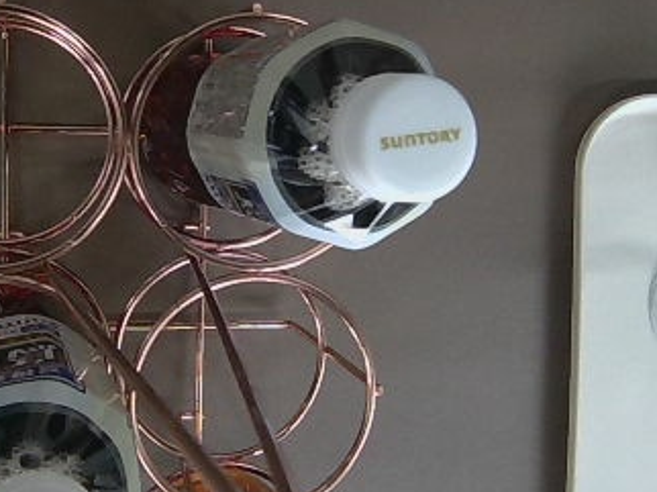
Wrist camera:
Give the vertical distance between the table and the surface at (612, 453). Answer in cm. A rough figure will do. 0 centimeters
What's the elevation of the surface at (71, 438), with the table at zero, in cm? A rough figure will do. 18 centimeters
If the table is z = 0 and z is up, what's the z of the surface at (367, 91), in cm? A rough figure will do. 21 centimeters
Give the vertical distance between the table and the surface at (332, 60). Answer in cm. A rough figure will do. 19 centimeters
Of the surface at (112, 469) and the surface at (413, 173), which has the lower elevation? the surface at (112, 469)
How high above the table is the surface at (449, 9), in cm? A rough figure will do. 0 centimeters
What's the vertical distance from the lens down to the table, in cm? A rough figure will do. 42 centimeters
